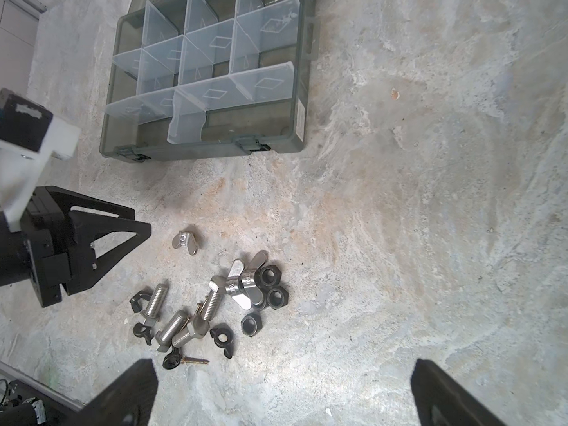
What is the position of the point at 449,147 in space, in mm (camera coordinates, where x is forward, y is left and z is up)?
(244, -153, 56)

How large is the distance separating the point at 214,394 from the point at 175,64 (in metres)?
0.405

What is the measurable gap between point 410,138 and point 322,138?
0.089 metres

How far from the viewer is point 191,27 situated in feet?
1.078

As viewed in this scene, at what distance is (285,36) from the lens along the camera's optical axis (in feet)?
1.025

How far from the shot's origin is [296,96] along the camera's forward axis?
0.866 ft

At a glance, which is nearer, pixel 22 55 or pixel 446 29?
pixel 446 29

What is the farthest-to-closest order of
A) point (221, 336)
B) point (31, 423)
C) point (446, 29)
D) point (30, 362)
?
point (30, 362)
point (31, 423)
point (221, 336)
point (446, 29)

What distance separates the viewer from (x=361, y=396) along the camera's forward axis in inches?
9.56

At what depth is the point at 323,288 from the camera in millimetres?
272

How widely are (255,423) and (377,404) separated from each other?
0.444 feet

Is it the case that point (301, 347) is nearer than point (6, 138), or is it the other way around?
point (6, 138)

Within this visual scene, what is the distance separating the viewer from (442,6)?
26.6cm

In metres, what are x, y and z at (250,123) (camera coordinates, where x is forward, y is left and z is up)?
(0.337, 0.043, 0.104)

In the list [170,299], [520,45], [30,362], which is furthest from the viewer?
[30,362]

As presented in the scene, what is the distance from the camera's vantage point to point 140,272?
1.259 feet

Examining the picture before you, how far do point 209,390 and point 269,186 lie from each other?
0.789 ft

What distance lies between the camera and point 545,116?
0.220 m

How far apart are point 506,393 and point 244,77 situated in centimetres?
35.4

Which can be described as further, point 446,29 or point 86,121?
point 86,121

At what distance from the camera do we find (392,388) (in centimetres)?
23.4

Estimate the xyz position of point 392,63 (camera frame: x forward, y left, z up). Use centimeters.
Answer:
(27.7, -11.1, 14.3)

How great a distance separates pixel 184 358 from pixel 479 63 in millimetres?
437
